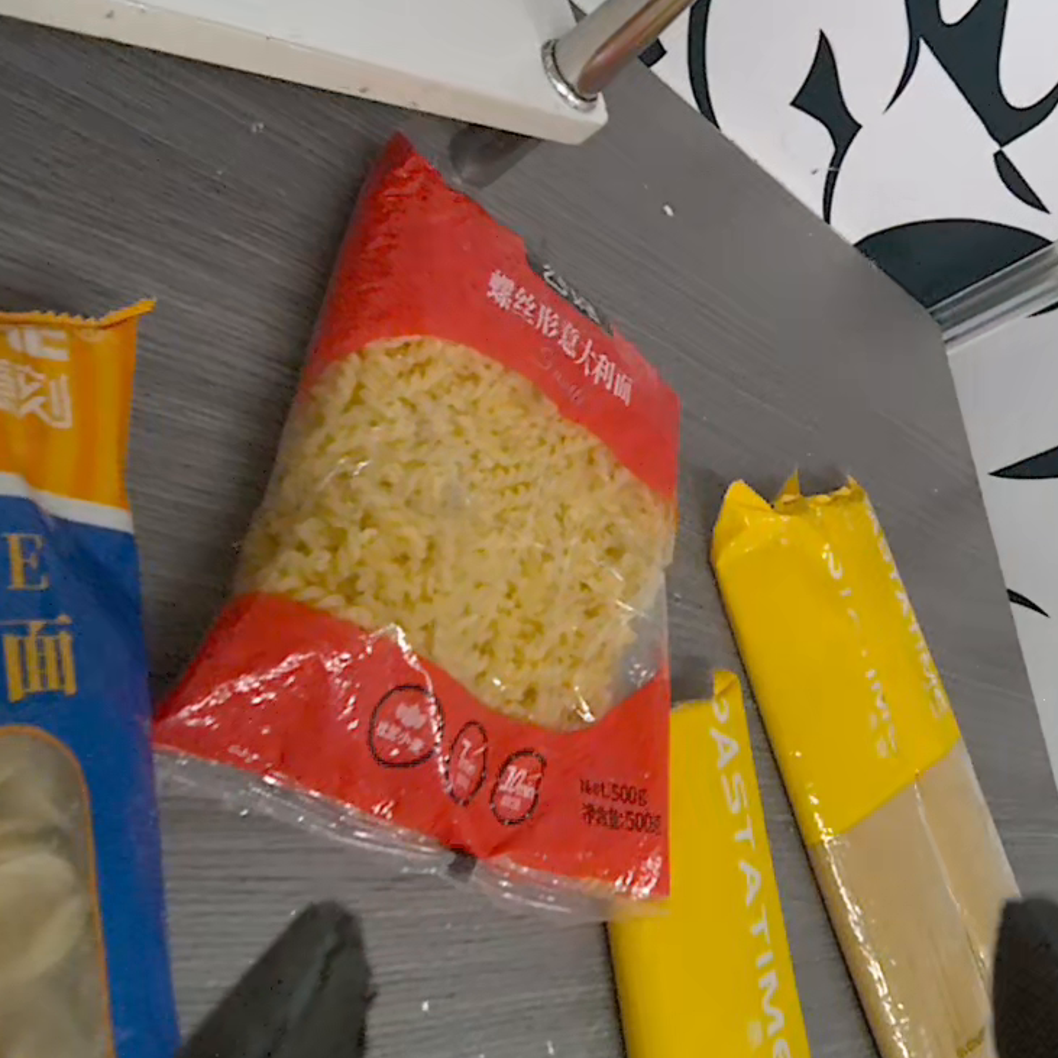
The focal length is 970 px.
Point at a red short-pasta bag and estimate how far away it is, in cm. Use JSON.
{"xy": [429, 672], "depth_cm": 27.5}
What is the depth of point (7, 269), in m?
0.262
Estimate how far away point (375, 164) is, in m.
0.367
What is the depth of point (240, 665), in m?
0.243
